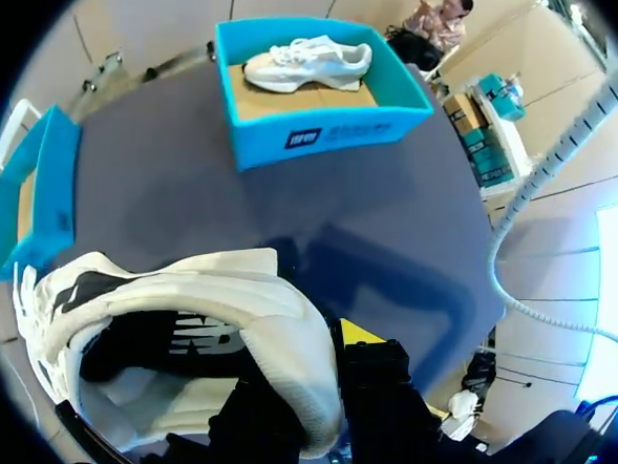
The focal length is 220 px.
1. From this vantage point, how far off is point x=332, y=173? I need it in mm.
I'd estimate 417 mm.
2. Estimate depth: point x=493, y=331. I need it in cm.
I'd estimate 143.5 cm.
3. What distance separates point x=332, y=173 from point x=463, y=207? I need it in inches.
~15.9 in
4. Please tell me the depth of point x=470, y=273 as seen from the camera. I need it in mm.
It's roughly 489 mm from the lens.
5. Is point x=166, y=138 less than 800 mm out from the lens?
yes
